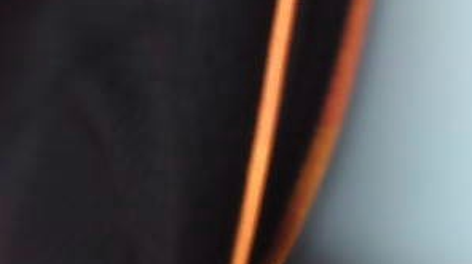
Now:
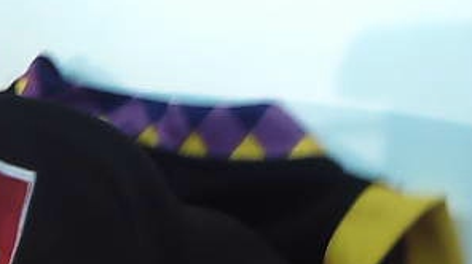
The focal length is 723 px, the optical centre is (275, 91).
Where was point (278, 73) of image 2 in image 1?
out of view
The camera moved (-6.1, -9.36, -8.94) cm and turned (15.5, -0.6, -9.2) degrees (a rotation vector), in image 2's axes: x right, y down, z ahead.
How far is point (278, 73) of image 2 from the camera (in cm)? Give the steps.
Same point in image 1: out of view, so can't triangulate
Depth: about 29.0 cm
